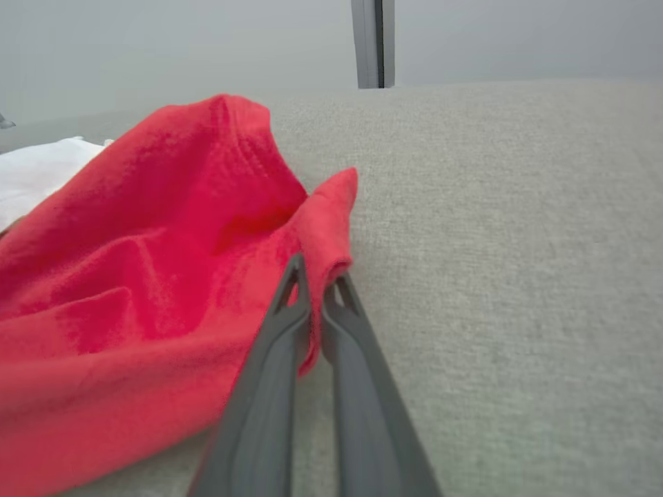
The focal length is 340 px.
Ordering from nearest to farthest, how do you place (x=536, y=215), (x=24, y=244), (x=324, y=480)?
(x=324, y=480), (x=24, y=244), (x=536, y=215)

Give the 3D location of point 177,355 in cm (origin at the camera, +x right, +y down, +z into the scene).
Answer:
(-5.4, 3.8, 11.7)

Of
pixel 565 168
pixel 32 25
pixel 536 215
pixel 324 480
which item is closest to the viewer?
pixel 324 480

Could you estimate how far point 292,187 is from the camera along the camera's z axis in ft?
0.514

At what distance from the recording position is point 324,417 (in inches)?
4.69

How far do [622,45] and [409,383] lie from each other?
61.2 cm

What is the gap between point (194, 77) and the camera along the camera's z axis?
63.8 cm

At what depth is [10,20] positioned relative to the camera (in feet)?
2.031

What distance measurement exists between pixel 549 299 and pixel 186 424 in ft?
0.474

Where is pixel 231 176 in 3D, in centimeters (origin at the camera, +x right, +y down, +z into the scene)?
(-4.6, -3.3, 15.3)

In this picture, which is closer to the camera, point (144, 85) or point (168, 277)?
point (168, 277)

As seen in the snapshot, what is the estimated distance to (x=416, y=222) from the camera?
0.572ft

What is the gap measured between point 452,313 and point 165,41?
0.707m

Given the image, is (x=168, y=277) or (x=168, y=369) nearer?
(x=168, y=369)

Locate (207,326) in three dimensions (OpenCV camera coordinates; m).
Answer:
(-0.052, 0.033, 0.141)

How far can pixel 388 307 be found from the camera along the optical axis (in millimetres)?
144

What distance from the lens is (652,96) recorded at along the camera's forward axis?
0.240 metres

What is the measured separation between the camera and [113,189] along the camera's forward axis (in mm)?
145

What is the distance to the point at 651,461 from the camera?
0.325 feet

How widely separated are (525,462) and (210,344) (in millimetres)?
108

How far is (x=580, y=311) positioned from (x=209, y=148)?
169 millimetres

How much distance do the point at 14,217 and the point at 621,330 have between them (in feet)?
0.856

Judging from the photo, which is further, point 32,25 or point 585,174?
point 32,25
